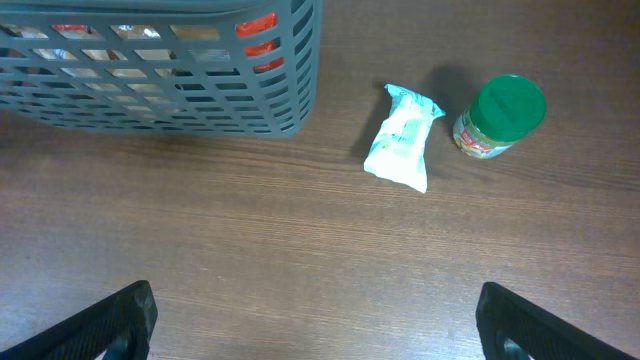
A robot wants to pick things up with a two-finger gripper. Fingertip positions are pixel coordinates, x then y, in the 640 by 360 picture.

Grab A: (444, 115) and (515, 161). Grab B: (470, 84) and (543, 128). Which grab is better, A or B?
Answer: B

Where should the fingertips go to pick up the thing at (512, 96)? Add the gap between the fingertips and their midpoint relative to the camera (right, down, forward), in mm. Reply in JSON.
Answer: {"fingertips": [[468, 91], [530, 144]], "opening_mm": 87, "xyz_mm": [198, -68, 350]}

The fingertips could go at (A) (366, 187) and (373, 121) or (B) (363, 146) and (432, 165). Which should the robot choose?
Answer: B

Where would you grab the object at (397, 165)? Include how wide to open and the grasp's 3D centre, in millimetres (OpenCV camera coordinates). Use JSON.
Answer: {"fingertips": [[368, 132], [431, 148]], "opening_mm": 78, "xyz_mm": [102, -48, 399]}

